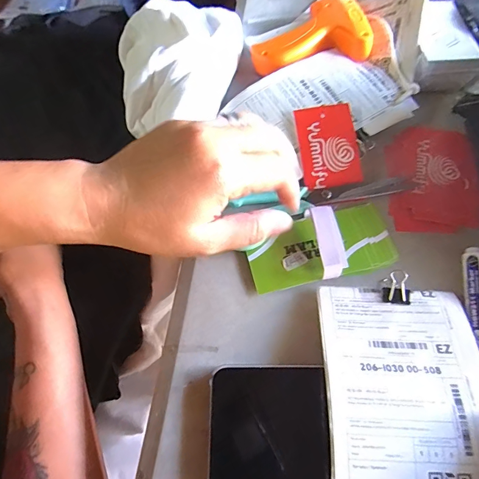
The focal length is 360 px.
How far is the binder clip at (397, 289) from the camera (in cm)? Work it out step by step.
Endpoints: (395, 270), (395, 304)
True size: about 2.5 cm
Size in pixels = 304 - 270 = 34 px
Depth = focal length * true size / size in pixels = 360 * 2.5 / 34 = 26.5 cm
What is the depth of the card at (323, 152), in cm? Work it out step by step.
Endpoints: (321, 105), (335, 187)
True size: about 7.1 cm
Size in pixels = sqrt((335 - 321)^2 + (187 - 105)^2) = 83 px
Depth = focal length * true size / size in pixels = 360 * 7.1 / 83 = 30.8 cm
